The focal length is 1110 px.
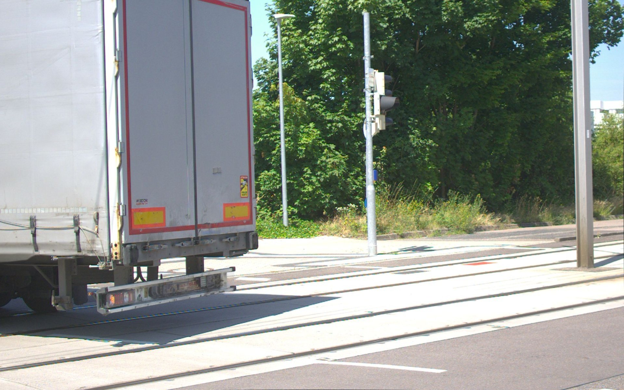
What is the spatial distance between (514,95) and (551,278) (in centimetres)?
1636

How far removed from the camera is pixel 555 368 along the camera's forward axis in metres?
8.99

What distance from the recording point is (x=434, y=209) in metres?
29.2

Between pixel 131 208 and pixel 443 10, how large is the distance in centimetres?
1914

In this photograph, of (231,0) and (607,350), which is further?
(231,0)

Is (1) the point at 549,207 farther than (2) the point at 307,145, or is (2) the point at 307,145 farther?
(1) the point at 549,207

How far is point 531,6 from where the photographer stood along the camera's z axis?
30.1m

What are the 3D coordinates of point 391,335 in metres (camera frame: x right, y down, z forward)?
(0.82, 1.46, 11.30)

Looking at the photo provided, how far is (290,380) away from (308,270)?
926cm

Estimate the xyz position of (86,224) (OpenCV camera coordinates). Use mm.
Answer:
(-2183, 321, 10879)

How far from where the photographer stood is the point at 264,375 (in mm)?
9390

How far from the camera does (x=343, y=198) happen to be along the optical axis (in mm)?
28352

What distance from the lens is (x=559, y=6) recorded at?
3036cm

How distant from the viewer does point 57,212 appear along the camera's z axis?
11123 mm

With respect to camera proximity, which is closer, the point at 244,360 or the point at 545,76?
the point at 244,360

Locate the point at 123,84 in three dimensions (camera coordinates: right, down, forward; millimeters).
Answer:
(-1764, -1008, 10567)

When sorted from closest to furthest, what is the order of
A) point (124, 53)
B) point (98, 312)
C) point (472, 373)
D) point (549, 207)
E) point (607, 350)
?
point (472, 373), point (607, 350), point (124, 53), point (98, 312), point (549, 207)

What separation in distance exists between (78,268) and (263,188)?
8.70 feet

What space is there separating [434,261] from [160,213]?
32.5ft

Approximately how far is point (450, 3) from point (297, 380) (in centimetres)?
2099

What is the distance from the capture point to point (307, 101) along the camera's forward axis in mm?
27979

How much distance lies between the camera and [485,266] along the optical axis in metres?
18.5

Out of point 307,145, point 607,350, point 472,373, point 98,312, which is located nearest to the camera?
point 472,373
